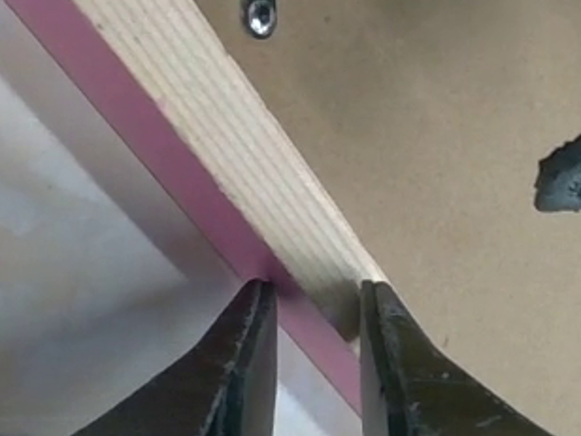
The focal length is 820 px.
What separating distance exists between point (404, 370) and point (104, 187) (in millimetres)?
63

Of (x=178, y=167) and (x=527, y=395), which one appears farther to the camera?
(x=527, y=395)

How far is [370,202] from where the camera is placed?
6.56 inches

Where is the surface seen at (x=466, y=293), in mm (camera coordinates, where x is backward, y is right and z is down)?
(-190, 41, 17)

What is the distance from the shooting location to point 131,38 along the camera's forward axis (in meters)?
0.11

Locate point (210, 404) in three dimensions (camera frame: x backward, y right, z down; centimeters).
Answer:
(-9.0, -0.9, 2.0)

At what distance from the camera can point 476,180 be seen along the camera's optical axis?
18.7 centimetres

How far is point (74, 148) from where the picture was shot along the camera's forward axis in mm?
132

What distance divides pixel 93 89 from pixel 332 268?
5.1 cm

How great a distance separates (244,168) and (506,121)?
8.8cm

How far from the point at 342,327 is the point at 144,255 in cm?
3.8

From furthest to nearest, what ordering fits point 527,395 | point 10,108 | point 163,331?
point 527,395 → point 163,331 → point 10,108

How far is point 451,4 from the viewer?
0.17 m

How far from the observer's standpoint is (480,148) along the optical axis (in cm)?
18.7

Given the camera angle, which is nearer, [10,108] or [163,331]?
[10,108]

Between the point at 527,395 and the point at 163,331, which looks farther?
the point at 527,395

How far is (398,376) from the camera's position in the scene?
9.7 centimetres

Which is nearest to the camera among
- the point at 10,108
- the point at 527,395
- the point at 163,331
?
the point at 10,108

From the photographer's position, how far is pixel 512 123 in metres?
0.19

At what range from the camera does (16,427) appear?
0.13m

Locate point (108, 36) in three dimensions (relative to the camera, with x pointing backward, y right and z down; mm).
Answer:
(-112, -25, -25)

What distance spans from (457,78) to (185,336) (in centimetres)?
8.2

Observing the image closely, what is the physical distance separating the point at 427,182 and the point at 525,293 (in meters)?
0.05
